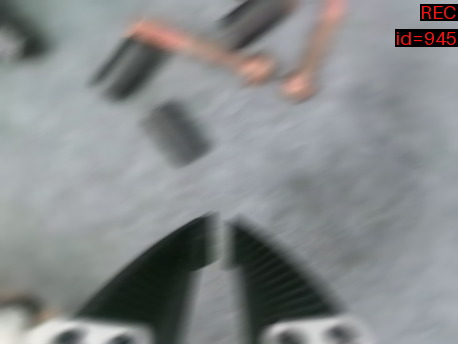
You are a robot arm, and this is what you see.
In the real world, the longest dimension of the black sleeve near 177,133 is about 3.7 cm.
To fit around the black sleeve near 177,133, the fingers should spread 2.2 cm.
